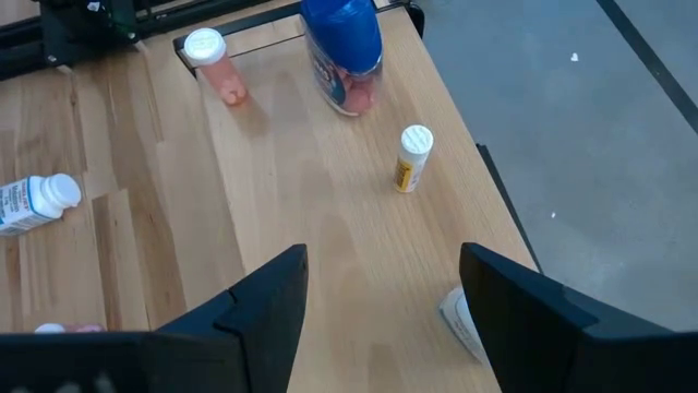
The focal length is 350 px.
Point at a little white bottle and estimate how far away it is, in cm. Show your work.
Pixel: (33, 202)
Edges: (28, 176), (44, 223)
Apparent span = √((44 − 28)² + (223 − 176)²) = 50 px
Real span ≈ 5.5 cm
Distance = focal length × real span / apparent span = 350 × 5.5 / 50 = 38.5 cm
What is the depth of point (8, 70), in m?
0.475
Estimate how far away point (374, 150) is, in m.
0.276
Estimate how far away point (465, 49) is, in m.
1.505
